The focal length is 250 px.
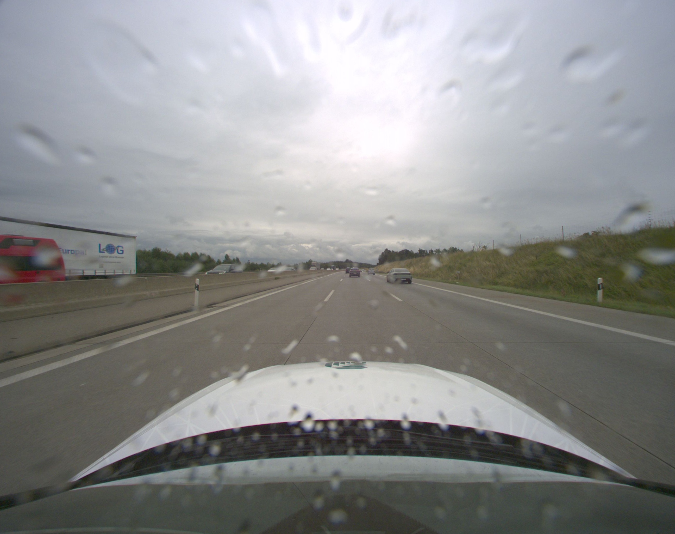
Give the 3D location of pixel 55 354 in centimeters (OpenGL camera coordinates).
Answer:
(-533, -162, -469)

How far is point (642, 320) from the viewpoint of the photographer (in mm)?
6779

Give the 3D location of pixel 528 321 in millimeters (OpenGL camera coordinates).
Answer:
(5118, -1514, -6932)

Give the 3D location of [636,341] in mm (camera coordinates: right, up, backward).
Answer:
(5780, -1465, -4953)

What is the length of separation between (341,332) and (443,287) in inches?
565

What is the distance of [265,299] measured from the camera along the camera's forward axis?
12.4 meters

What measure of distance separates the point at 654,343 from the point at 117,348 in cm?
1034

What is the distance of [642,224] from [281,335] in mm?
22131

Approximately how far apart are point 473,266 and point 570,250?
12.1m

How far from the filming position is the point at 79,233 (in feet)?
54.9

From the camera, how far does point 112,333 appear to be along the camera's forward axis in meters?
6.40

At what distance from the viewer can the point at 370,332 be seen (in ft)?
19.4

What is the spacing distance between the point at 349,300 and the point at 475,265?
2398 cm

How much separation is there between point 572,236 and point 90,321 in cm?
2897

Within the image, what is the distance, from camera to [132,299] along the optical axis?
378 inches

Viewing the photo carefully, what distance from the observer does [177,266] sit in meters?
65.8

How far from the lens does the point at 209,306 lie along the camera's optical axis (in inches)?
420

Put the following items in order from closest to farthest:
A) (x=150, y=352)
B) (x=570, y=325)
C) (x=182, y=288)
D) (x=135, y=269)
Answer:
(x=150, y=352) < (x=570, y=325) < (x=182, y=288) < (x=135, y=269)

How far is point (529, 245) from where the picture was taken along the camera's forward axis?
24163 mm

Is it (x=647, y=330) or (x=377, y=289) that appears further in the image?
(x=377, y=289)

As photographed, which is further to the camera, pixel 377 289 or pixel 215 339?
pixel 377 289

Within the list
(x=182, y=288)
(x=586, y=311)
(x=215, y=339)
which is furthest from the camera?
(x=182, y=288)

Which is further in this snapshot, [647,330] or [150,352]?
[647,330]
